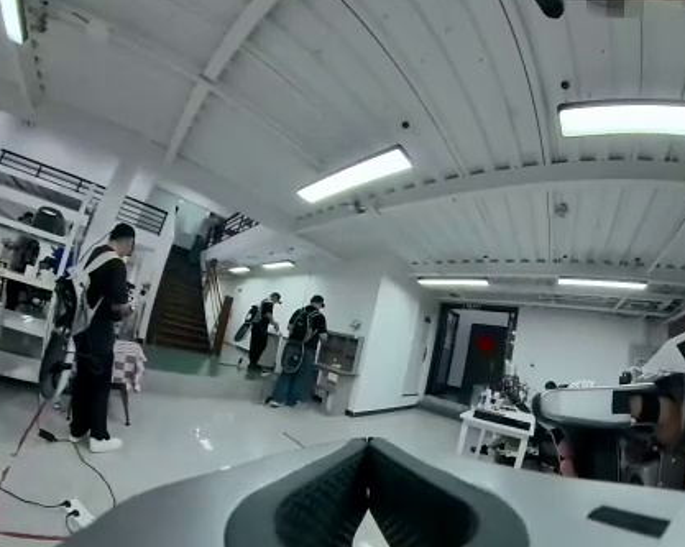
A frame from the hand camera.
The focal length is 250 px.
Tell me how much more distant the spot at pixel <294, 186> is than the spot at pixel <324, 97>. Answer in feet. A rough figure will do.
4 ft

how far away is the spot at pixel <562, 142> from the camera in this shot
Answer in feet. A rough figure will do.
5 ft

What is the Euclidean distance between the spot at pixel <189, 332> and the spot at pixel <483, 147> (feet)? A rough figure will do.
18 ft

Please identify which of the spot at pixel <189, 332> and the spot at pixel <546, 240> is nearest the camera.
The spot at pixel <546, 240>

